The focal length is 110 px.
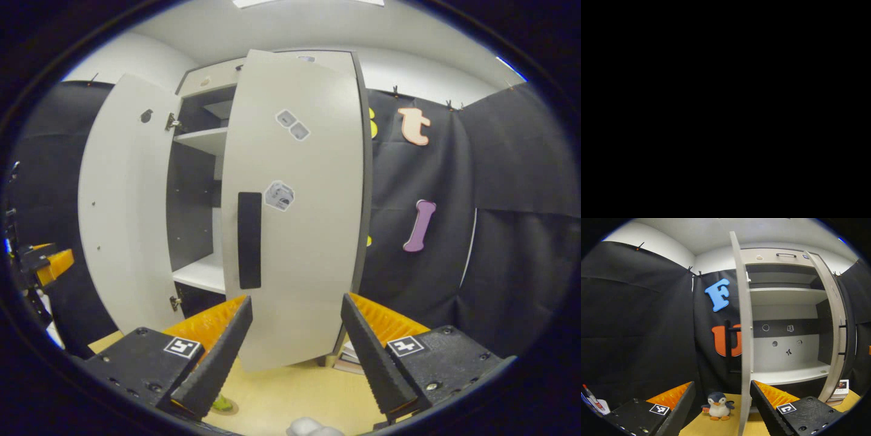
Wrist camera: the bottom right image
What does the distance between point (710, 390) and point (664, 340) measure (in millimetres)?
769

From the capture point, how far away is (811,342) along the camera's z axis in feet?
1.83

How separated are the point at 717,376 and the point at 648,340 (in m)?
0.75

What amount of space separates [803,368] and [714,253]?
2.00m

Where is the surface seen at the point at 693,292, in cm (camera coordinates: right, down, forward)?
(-34.1, -41.5, 108.9)

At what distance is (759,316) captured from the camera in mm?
649

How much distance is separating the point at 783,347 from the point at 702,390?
986mm

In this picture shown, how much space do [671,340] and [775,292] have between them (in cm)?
80.2

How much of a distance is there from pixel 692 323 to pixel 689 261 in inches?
48.85

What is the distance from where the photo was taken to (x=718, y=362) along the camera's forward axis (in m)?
1.00

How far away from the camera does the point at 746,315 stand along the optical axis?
6.92 inches

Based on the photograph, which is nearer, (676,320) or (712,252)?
(676,320)

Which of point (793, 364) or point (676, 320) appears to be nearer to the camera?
point (793, 364)

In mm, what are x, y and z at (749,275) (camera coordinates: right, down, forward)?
(130, -324, 548)

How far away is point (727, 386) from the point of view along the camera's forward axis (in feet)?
3.19

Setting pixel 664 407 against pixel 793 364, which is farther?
pixel 793 364

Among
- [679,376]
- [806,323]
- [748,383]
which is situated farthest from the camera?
[679,376]

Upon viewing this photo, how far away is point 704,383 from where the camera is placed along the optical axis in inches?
40.19

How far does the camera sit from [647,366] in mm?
571

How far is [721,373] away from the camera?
0.99 meters

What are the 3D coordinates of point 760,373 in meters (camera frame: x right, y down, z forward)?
(0.174, 0.262, 0.495)

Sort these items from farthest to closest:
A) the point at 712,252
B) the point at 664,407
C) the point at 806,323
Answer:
the point at 712,252
the point at 806,323
the point at 664,407

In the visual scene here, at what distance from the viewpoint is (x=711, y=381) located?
1006 mm
